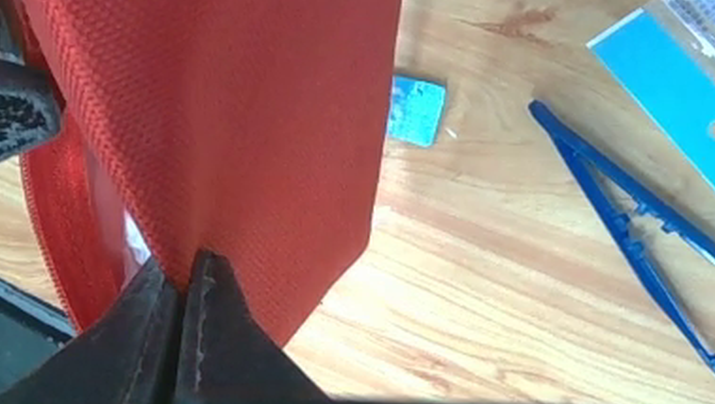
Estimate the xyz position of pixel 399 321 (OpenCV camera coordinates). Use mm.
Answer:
(15, 47, 330)

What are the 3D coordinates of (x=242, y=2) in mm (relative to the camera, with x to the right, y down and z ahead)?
(-19, -32, 128)

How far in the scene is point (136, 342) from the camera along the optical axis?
9.6cm

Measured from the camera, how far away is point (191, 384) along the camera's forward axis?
0.272ft

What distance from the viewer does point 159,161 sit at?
0.119 m

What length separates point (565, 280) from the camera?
29.6cm

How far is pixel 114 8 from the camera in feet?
0.333

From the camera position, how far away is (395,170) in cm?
30.5

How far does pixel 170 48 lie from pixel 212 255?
0.037 metres

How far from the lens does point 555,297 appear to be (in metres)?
0.301

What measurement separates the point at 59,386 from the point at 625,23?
20.9 cm

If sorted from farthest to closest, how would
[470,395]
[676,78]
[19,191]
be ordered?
[19,191], [470,395], [676,78]

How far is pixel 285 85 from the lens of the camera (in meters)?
0.152

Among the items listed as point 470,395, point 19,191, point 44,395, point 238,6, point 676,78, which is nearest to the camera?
point 44,395

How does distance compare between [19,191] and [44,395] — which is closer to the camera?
[44,395]

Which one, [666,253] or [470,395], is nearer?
[666,253]

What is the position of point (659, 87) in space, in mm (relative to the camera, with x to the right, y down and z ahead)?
(83, -32, 244)

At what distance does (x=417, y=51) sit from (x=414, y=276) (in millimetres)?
87

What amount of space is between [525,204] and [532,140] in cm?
2.3

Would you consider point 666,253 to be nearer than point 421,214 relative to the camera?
Yes

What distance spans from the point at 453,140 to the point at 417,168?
0.058 ft

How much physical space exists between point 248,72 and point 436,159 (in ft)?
0.550

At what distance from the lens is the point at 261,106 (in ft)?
0.478
